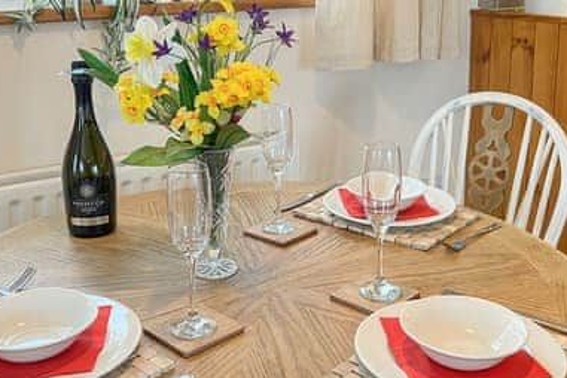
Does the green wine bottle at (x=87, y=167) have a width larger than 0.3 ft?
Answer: no
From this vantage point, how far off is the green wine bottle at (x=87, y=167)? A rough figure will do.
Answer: Estimated at 7 ft.
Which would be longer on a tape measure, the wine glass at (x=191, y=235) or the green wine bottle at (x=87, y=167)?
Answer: Going with the green wine bottle.
